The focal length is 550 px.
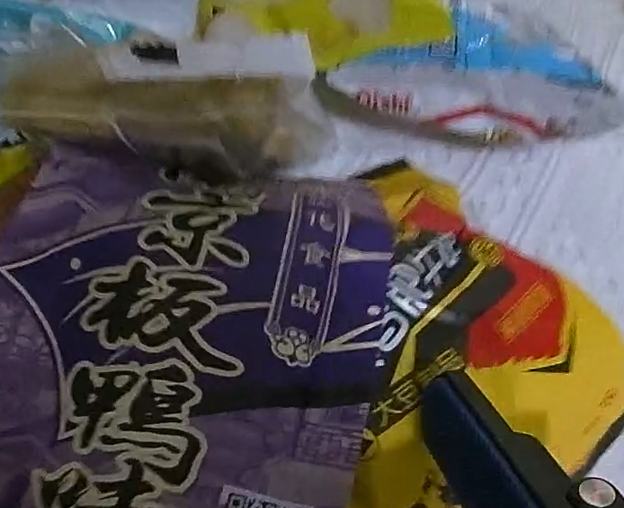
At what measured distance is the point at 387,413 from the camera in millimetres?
120

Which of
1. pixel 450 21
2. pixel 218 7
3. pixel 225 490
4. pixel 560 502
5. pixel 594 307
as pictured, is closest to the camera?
pixel 560 502

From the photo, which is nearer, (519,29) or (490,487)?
(490,487)

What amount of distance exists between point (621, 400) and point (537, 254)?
73 mm

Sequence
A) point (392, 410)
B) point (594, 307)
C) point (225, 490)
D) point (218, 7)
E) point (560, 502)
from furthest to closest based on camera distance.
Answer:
point (218, 7), point (594, 307), point (392, 410), point (225, 490), point (560, 502)

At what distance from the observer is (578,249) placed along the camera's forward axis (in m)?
0.204

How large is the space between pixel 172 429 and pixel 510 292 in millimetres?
93

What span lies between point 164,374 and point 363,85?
14.1 cm

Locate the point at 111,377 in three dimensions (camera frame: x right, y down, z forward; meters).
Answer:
(-0.040, 0.026, 0.106)

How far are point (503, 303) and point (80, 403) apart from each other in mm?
105

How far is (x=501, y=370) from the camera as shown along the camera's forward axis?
0.131 metres

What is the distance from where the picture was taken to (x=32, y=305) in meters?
0.112

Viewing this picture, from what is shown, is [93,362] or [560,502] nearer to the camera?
[560,502]

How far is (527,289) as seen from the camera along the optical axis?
0.145 metres

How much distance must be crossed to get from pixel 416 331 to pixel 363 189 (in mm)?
51

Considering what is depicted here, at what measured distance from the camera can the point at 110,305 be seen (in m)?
0.114

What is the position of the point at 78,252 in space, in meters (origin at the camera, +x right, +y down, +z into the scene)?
(-0.054, 0.000, 0.121)

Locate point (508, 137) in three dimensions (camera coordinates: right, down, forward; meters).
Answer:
(0.080, -0.044, 0.208)

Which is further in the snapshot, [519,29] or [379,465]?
[519,29]

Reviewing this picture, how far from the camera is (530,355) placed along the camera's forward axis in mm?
135

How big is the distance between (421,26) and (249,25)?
0.076 meters

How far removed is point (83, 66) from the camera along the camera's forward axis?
12.6 cm

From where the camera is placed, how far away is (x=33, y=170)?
0.139 m
